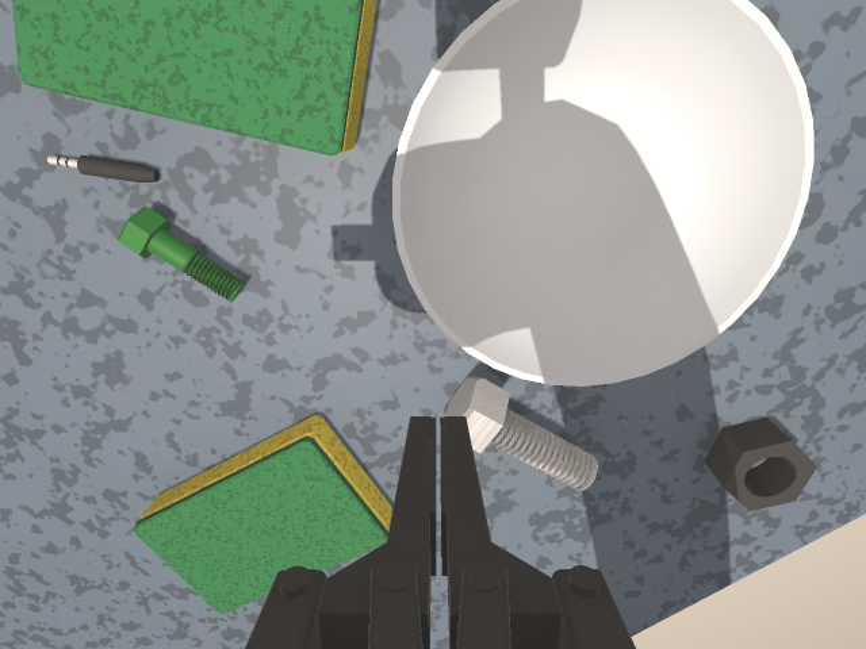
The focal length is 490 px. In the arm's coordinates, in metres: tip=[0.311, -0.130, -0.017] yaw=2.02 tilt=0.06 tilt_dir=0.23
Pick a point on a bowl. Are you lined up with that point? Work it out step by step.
Bowl: pixel (601, 181)
Where the gripper would land: (439, 324)
Offset right in the picture: about 0.068 m
Offset up in the picture: about 0.053 m
Picture right, in the arm's axes = (cos(yaw), sin(yaw)) = (cos(2.02), sin(2.02)) = (-0.434, 0.901)
Picture up, in the arm's axes = (-sin(yaw), cos(yaw)) = (-0.901, -0.434)
Move = offset right * picture right + offset up * picture up = 0.068 * (-0.434, 0.901) + 0.053 * (-0.901, -0.434) = (-0.077, 0.038) m
Goal = tip + move = (0.311, -0.130) + (-0.077, 0.038) = (0.234, -0.092) m
Length of the move = sqrt((-0.077)^2 + 0.038^2) = 0.086 m
Lined up (within 0.02 m)? 0.086 >= 0.02, so no
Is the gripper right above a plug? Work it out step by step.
Plug: pixel (108, 168)
Where the gripper would land: (439, 324)
Offset right in the picture: about -0.136 m
Offset up in the picture: about 0.060 m
Picture right, in the arm's axes = (cos(yaw), sin(yaw)) = (cos(2.02), sin(2.02)) = (-0.434, 0.901)
Picture up, in the arm's axes = (-sin(yaw), cos(yaw)) = (-0.901, -0.434)
Move = offset right * picture right + offset up * picture up = -0.136 * (-0.434, 0.901) + 0.060 * (-0.901, -0.434) = (0.005, -0.149) m
Goal = tip + move = (0.311, -0.130) + (0.005, -0.149) = (0.316, -0.279) m
Length of the move = sqrt(0.005^2 + (-0.149)^2) = 0.149 m
Lined up (within 0.02 m)? 0.149 >= 0.02, so no
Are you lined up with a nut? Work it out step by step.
Nut: pixel (765, 476)
Where the gripper would land: (439, 324)
Offset right in the picture: about 0.170 m
Offset up in the picture: about -0.097 m
Picture right, in the arm's axes = (cos(yaw), sin(yaw)) = (cos(2.02), sin(2.02)) = (-0.434, 0.901)
Picture up, in the arm's axes = (-sin(yaw), cos(yaw)) = (-0.901, -0.434)
Move = offset right * picture right + offset up * picture up = 0.170 * (-0.434, 0.901) + (-0.097) * (-0.901, -0.434) = (0.014, 0.195) m
Goal = tip + move = (0.311, -0.130) + (0.014, 0.195) = (0.325, 0.065) m
Length of the move = sqrt(0.014^2 + 0.195^2) = 0.196 m
Lined up (within 0.02 m)? 0.196 >= 0.02, so no
